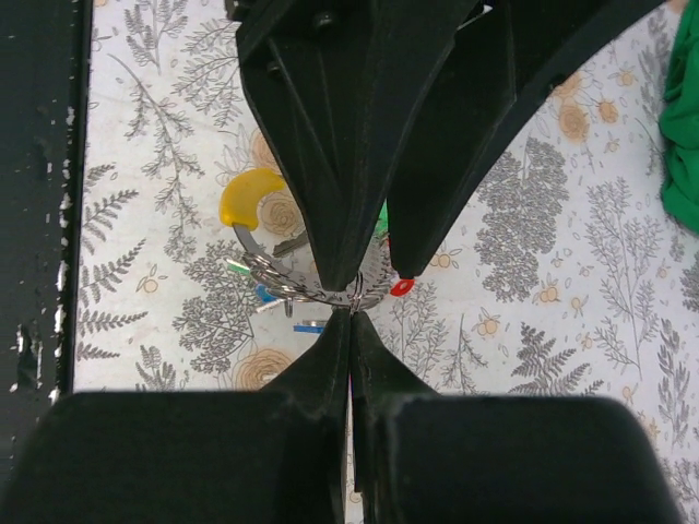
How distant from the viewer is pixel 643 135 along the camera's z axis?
36.3 cm

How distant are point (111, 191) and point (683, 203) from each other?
42.7 cm

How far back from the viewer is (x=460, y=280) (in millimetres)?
307

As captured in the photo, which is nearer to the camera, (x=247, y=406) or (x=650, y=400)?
(x=247, y=406)

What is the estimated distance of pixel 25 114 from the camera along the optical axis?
0.236 meters

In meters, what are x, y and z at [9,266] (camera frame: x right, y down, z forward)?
(-0.188, 0.000, 0.231)

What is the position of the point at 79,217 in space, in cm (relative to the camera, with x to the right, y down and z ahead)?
(-15.7, -2.8, 24.2)

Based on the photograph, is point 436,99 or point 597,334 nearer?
point 436,99

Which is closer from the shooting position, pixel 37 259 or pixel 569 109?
pixel 37 259

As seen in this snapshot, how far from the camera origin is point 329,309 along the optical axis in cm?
28.0

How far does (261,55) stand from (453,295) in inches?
8.69

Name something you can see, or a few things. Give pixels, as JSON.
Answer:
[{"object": "keyring", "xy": [282, 290]}]

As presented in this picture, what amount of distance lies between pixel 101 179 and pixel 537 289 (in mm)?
306

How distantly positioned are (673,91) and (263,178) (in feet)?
1.201

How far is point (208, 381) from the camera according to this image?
25.7 cm

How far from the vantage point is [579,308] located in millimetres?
336

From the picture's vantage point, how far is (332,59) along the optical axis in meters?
0.117

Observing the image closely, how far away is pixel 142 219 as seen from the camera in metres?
0.251
